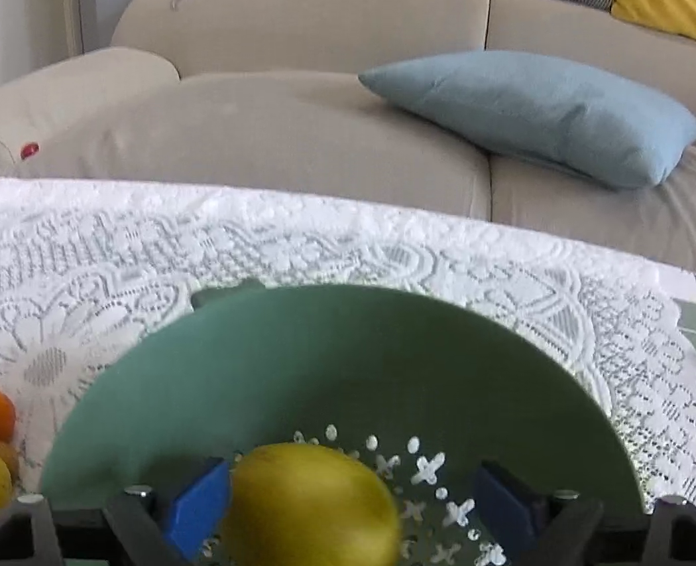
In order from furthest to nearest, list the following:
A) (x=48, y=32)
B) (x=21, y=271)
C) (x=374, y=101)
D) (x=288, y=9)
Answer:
(x=48, y=32) > (x=288, y=9) > (x=374, y=101) > (x=21, y=271)

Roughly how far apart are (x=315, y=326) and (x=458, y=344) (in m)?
0.062

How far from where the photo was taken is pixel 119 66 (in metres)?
1.014

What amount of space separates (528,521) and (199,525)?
0.074 meters

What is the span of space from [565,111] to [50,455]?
610 millimetres

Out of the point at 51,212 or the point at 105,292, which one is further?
the point at 51,212

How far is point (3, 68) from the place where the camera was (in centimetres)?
197.4

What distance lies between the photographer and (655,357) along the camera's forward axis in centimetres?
31.3

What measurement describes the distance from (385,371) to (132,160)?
1.711 feet

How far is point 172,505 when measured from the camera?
93mm

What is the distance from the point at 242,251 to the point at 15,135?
647mm

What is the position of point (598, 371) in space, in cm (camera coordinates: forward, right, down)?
(29.9, 16.7, 5.5)

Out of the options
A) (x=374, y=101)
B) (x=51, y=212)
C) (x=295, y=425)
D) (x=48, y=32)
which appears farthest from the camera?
(x=48, y=32)

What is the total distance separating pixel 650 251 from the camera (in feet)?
1.585

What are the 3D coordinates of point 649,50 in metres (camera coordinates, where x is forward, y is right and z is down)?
(0.924, 0.699, -0.578)

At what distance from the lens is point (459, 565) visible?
18.8cm

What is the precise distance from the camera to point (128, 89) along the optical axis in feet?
3.214

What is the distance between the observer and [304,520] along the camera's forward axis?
0.112 m

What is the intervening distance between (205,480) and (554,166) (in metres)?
0.607

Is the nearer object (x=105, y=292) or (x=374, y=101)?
(x=105, y=292)

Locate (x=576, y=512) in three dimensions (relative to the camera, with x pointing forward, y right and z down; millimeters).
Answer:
(80, 44, 42)

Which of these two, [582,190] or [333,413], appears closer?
[333,413]

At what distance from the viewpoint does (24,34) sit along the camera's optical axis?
204.4 centimetres
